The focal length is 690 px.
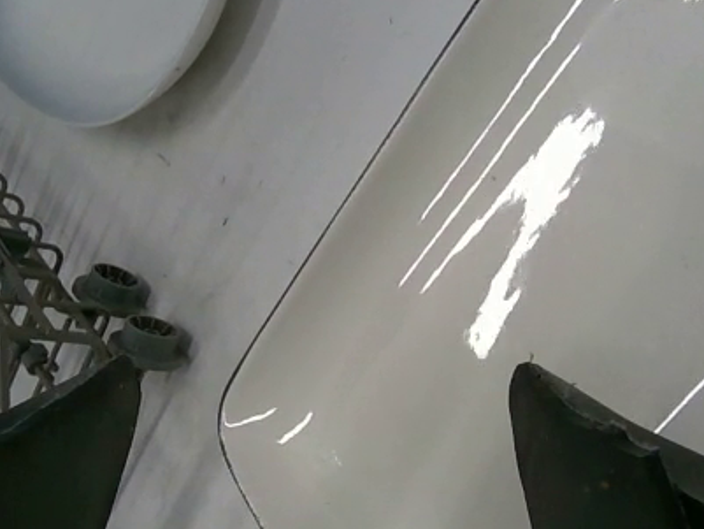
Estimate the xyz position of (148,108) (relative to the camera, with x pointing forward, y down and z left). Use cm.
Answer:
(39.5, -8.8, 11.6)

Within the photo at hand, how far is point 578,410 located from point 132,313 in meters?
0.28

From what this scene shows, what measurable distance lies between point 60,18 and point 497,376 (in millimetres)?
404

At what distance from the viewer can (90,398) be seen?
122 mm

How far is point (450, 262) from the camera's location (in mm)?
241

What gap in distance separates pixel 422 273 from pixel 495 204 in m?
0.04

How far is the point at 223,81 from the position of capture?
0.35m

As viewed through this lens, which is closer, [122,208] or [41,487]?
[41,487]

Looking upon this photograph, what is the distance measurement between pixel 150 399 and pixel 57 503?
9.92 inches

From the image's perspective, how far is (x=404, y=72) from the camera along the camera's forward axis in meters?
0.28

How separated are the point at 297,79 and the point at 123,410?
0.21 meters

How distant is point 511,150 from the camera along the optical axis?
0.23m

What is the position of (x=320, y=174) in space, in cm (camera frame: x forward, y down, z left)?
(30.1, -3.8, 1.4)

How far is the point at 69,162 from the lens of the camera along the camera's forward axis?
1.458ft

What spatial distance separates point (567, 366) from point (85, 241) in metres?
0.31

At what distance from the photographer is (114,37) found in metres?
0.42

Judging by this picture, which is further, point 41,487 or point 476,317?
point 476,317

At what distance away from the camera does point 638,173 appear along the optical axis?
20.5 cm

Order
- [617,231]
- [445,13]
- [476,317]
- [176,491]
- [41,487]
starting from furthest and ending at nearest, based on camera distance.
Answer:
1. [176,491]
2. [445,13]
3. [476,317]
4. [617,231]
5. [41,487]

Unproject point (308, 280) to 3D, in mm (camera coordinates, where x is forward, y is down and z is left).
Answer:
(257, 6, 16)

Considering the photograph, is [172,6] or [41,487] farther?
[172,6]

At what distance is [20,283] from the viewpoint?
0.991ft

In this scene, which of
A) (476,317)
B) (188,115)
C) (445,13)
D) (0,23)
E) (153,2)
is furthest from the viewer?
(0,23)
